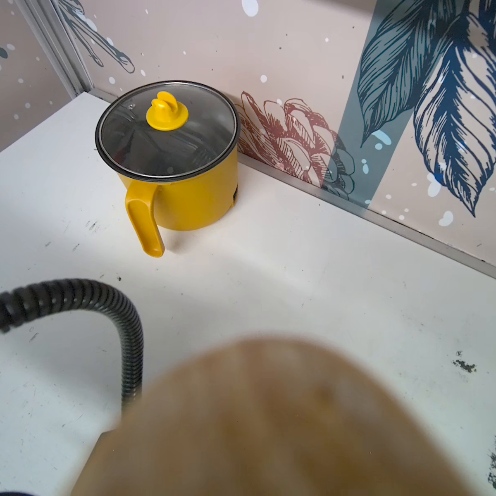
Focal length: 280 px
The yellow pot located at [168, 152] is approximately 0.148 m in width.
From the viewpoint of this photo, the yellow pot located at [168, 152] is 0.324 m away.
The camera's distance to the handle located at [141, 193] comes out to 0.305 m.
